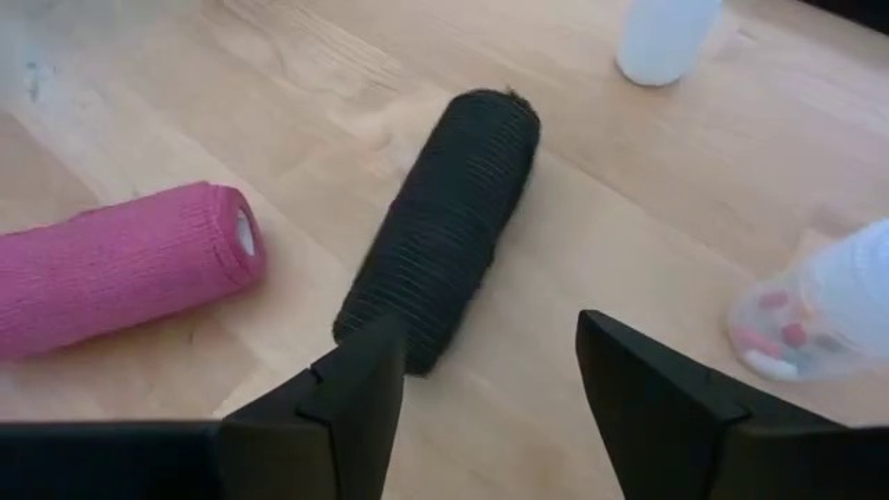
In the camera's picture, would you move the gripper up or down to point at the small white round bottle @ <668, 22>? Answer: up
Tell me the distance from the camera to the small white round bottle @ <668, 22>. Measure in inches. Round it. Spell it out. Answer: seven inches
distance gripper fingertips→the pink roll @ <149, 256>, in inches? Round it. Spell it out. Answer: four inches
What's the lateral misalignment of the small white round bottle @ <668, 22> relative to the jaws, in inches? Round it. Spell it out. Answer: three inches right
does the gripper need to shift left to line up with the black oblong roll @ <431, 256>
(yes/no) Answer: yes
